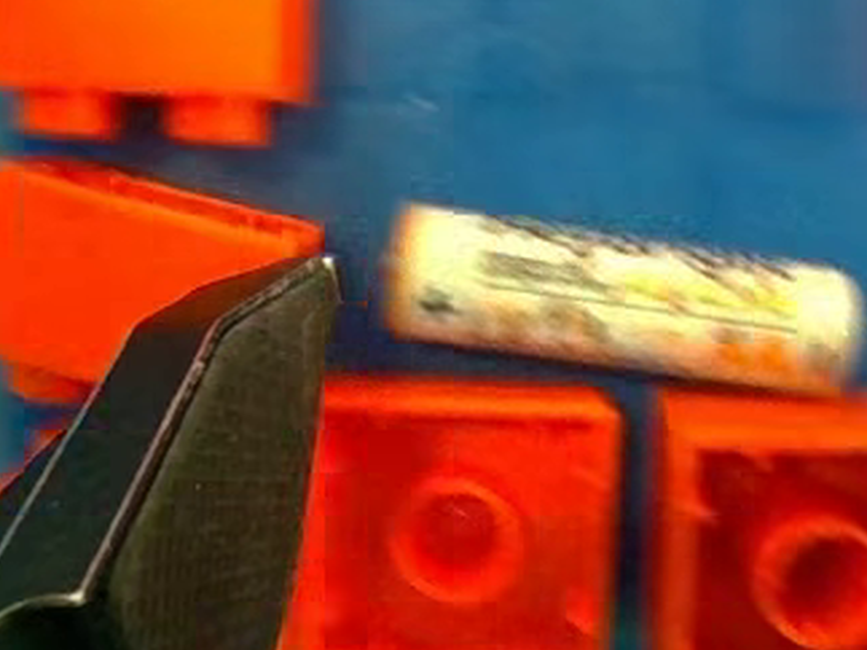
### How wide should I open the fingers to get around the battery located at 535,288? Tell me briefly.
Roughly 15 millimeters.

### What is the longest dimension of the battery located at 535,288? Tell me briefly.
Somewhere around 57 millimeters.

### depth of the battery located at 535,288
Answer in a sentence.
I'd say 122 millimeters.

